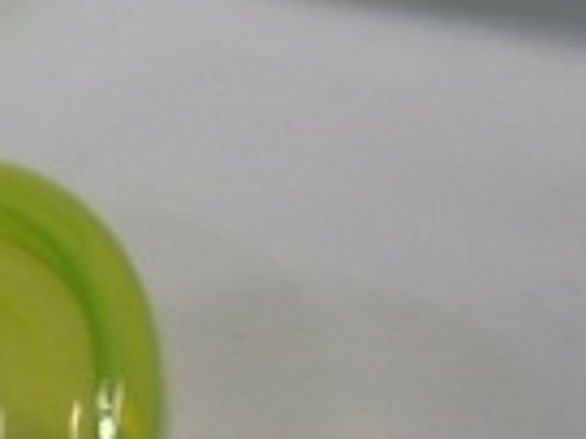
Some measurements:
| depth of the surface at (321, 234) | 196 millimetres |
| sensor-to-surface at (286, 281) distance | 190 millimetres |
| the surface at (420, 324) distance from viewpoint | 172 millimetres |
